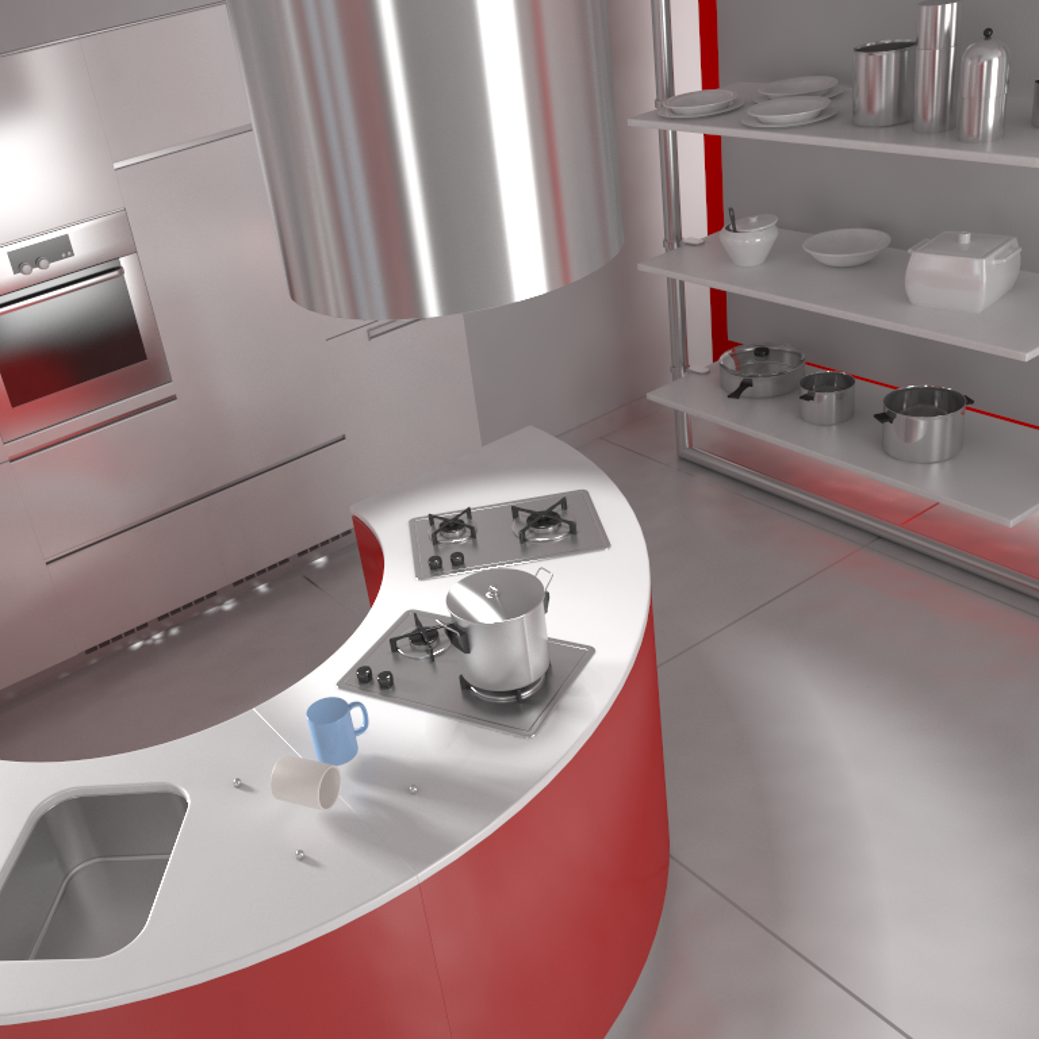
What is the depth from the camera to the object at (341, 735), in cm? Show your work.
Opposite edges: (336, 697), (336, 766)
Real size parallel to the image plane: about 12.9 cm
Size in the image = 766 - 697 = 69 px
Focal length: about 1200 px
Distance from the camera = focal length * real size / size in the image = 1200 * 12.9 / 69 = 224.3 cm
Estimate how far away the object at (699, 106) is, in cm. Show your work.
Opposite edges: (661, 108), (739, 100)
Real size parallel to the image plane: about 26.0 cm
Size in the image = sqrt((739 - 661)^2 + (108 - 100)^2) = 78 px
Distance from the camera = focal length * real size / size in the image = 1200 * 26.0 / 78 = 400.0 cm
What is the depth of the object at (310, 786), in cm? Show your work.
Opposite edges: (271, 774), (339, 790)
Real size parallel to the image plane: about 12.4 cm
Size in the image = sqrt((339 - 271)^2 + (790 - 774)^2) = 70 px
Distance from the camera = focal length * real size / size in the image = 1200 * 12.4 / 70 = 212.6 cm
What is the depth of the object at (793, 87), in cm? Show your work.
Opposite edges: (758, 89), (838, 83)
Real size parallel to the image plane: about 26.1 cm
Size in the image = sqrt((838 - 758)^2 + (89 - 83)^2) = 80 px
Distance from the camera = focal length * real size / size in the image = 1200 * 26.1 / 80 = 391.5 cm
